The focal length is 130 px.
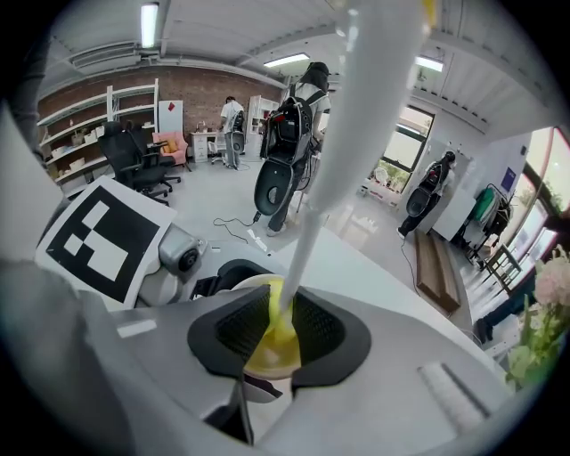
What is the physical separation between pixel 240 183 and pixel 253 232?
1.213 metres

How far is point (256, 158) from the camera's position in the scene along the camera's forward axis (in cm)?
347.5

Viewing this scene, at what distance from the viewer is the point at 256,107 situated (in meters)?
3.074

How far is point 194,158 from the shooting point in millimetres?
2673

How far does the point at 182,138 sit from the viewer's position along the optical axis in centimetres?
200.4

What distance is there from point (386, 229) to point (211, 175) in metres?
3.288

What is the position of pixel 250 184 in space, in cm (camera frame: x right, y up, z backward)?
(-59.9, 65.8, -221.8)

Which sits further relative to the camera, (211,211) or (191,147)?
(191,147)

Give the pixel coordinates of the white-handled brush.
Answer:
(306, 226)

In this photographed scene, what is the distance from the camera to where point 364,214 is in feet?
7.288

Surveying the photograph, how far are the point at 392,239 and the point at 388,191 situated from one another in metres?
1.415

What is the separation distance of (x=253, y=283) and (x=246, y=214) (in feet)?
5.058

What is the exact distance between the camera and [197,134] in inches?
94.80

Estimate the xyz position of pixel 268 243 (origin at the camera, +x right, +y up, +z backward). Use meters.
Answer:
(-0.166, -0.202, -1.294)

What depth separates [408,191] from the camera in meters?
2.260

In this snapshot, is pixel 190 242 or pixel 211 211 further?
pixel 211 211

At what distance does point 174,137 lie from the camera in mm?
1917

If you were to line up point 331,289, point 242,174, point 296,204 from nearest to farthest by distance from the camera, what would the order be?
point 331,289 → point 296,204 → point 242,174
